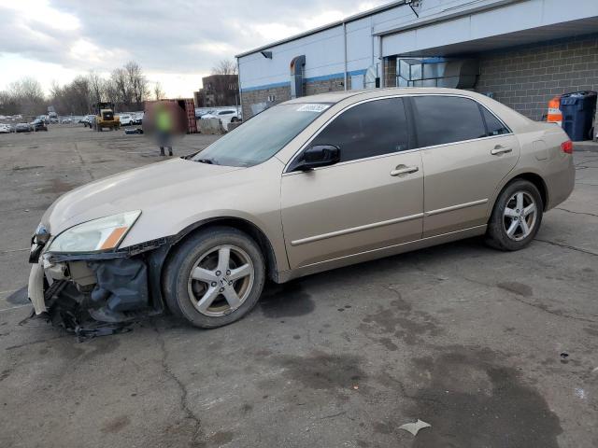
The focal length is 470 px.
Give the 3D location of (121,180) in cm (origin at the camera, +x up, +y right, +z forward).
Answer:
(37, -151, 402)

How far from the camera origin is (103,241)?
310cm

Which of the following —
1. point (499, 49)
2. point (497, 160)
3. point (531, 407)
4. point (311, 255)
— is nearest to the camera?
point (531, 407)

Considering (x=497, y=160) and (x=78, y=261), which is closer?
(x=78, y=261)

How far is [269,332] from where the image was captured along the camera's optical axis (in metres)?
3.38

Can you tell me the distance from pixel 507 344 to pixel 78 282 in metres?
2.85

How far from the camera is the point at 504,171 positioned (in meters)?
4.45

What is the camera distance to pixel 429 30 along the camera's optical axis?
14289 millimetres

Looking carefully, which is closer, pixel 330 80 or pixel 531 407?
pixel 531 407

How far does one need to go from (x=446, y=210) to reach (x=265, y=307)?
1809 mm

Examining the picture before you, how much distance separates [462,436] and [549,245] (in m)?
3.32

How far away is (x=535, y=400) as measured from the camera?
8.23ft

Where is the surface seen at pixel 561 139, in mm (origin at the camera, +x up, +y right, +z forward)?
(868, 2691, 4875)

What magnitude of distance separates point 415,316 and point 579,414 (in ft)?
4.23

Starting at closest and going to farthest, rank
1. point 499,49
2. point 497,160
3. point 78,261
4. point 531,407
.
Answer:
point 531,407
point 78,261
point 497,160
point 499,49

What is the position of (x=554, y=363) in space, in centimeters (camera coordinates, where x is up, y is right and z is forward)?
(-83, 152, 283)

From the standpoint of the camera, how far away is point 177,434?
239cm

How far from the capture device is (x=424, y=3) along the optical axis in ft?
58.1

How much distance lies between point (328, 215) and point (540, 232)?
121 inches

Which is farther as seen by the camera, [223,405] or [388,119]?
[388,119]

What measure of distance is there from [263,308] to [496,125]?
2830 mm

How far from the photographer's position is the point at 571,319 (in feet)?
11.0

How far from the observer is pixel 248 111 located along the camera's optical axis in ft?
113
